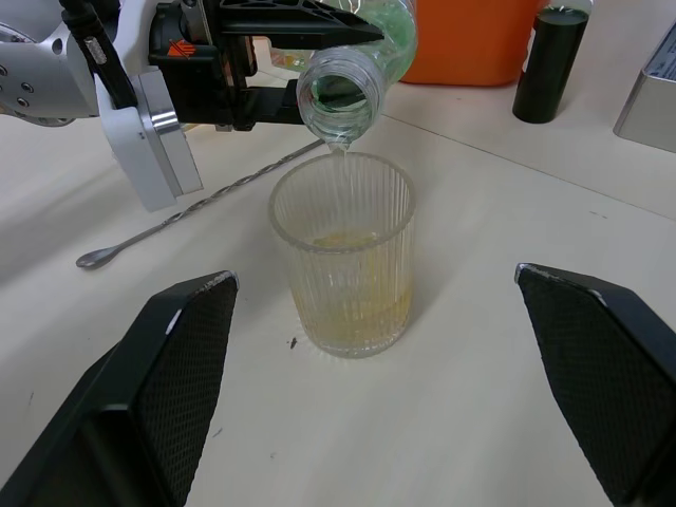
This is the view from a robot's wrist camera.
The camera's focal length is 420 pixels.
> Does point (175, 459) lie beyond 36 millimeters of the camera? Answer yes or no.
Yes
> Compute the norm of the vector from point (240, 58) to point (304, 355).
About 162 millimeters
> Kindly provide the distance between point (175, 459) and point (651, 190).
About 356 millimeters
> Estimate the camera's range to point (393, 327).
About 225 millimeters
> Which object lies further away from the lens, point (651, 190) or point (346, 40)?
Point (651, 190)
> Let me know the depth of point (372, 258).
About 170 millimeters
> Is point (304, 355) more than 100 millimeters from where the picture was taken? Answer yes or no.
Yes
